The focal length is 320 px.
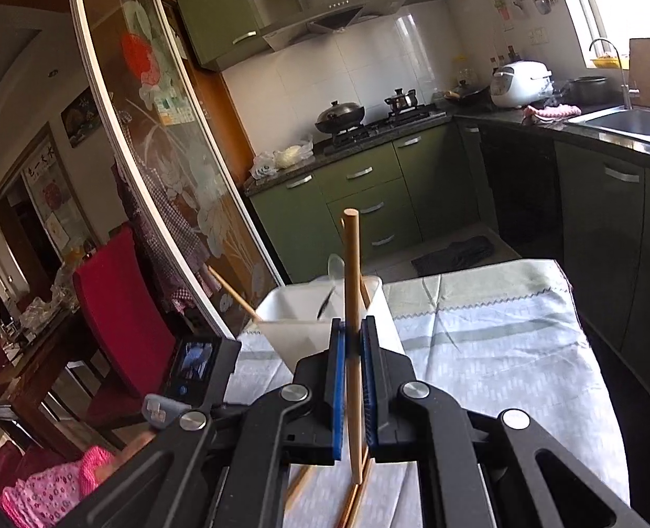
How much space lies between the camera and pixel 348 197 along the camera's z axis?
1.80m

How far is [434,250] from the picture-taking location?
194.4cm

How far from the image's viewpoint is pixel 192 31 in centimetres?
145.2

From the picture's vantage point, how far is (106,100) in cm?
74.8

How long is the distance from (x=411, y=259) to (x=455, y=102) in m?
1.03

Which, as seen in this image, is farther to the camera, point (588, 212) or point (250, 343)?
point (588, 212)

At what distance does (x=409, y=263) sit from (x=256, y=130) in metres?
1.39

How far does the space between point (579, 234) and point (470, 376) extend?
0.87m

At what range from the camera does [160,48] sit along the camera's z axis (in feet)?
3.86

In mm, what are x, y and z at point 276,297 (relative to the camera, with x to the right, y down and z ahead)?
(-59, 41, 389)

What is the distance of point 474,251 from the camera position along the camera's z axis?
1.74 m

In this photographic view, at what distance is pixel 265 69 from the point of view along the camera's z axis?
192.3 centimetres

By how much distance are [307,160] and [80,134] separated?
209.5 centimetres

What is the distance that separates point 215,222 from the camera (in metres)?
1.37

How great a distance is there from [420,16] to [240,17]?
124.6 cm

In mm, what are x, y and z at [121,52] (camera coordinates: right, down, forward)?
(-811, -801, 866)

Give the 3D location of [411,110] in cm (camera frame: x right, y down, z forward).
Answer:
(52.5, -95.1, 179.6)

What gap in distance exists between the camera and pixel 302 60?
6.212 ft

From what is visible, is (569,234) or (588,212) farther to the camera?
(569,234)

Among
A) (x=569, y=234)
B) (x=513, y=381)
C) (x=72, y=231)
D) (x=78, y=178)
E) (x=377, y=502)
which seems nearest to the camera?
(x=377, y=502)

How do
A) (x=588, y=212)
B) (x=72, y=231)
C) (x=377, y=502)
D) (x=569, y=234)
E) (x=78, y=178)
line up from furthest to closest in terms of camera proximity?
(x=72, y=231)
(x=78, y=178)
(x=569, y=234)
(x=588, y=212)
(x=377, y=502)

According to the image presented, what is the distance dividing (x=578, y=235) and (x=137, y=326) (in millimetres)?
1646

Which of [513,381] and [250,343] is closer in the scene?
[513,381]
